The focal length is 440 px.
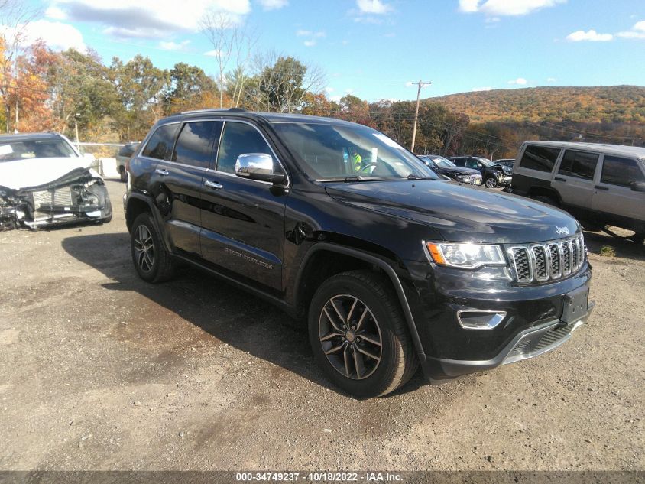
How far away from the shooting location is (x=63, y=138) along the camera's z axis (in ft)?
28.2

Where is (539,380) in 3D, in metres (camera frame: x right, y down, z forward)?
(1.62, 1.03, 3.26)

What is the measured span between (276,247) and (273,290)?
35 centimetres

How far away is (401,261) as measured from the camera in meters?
2.51

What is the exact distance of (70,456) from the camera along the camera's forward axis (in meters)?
2.37

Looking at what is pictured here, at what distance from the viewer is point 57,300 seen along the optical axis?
15.0ft

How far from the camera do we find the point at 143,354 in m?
3.50

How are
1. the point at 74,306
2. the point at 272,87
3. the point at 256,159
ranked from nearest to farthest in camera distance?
the point at 256,159, the point at 74,306, the point at 272,87

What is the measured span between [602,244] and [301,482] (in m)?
8.65

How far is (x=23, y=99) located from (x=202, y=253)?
3259cm

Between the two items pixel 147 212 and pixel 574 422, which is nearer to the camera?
pixel 574 422

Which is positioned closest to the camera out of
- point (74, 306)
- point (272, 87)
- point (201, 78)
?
point (74, 306)

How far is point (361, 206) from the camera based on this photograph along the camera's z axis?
2.80m

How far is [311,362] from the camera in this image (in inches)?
135

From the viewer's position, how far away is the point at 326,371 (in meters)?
3.08

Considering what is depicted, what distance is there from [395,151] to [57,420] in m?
3.36

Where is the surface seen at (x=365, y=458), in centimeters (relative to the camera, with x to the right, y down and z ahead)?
(24, 120, 241)

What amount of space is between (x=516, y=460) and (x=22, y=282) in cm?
540

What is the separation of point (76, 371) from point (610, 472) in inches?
137

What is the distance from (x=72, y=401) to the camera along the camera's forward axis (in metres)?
2.87

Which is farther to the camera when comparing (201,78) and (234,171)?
(201,78)

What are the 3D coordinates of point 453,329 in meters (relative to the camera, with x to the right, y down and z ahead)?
(0.73, 0.48, 2.42)
